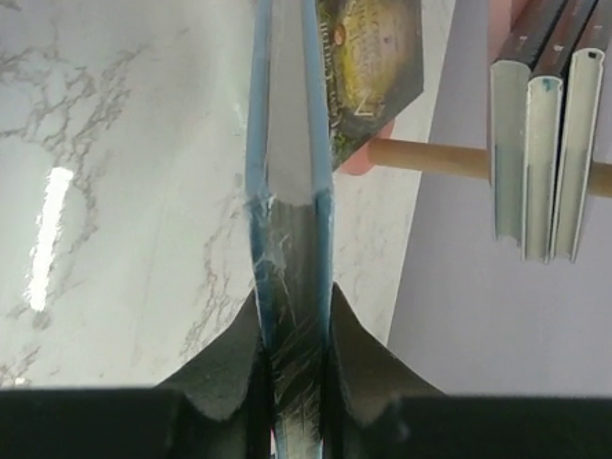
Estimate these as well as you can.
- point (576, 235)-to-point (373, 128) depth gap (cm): 15.4
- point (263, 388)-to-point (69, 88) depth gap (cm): 21.7
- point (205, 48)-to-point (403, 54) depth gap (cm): 14.1
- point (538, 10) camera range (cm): 37.9
